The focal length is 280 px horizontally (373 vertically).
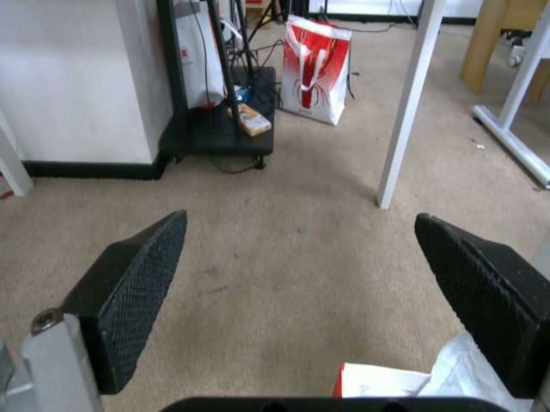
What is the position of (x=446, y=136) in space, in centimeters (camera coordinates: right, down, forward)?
(76.8, -24.7, 122.6)

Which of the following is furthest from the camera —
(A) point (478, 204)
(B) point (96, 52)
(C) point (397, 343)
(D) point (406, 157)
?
(D) point (406, 157)

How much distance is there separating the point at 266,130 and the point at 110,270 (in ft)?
3.28

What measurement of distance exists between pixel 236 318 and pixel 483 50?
1739mm

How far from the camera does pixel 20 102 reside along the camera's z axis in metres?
0.84

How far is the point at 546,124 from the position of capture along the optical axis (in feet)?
4.32

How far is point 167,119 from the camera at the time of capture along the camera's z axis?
3.511 ft

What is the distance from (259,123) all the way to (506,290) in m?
1.01

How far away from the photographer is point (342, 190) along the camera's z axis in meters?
0.96

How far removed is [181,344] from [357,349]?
38.4 cm

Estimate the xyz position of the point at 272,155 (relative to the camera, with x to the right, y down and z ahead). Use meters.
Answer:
(-0.007, -0.160, 1.092)

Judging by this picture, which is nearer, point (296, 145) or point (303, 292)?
point (303, 292)

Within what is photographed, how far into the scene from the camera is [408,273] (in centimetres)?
73.3

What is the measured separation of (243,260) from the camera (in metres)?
0.76

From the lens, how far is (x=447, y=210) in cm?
90.3

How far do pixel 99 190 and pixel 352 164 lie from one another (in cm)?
90.4

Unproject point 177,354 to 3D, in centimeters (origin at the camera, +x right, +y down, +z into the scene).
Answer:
(-20.8, 23.4, 59.6)

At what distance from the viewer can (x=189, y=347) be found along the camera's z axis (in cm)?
60.5

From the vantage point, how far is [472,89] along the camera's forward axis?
1.58m

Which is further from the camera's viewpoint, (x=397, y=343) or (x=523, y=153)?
(x=523, y=153)

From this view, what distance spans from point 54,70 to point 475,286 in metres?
1.05

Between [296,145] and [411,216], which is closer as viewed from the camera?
[411,216]

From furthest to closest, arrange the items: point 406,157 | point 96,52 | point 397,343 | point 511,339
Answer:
point 406,157 → point 96,52 → point 397,343 → point 511,339
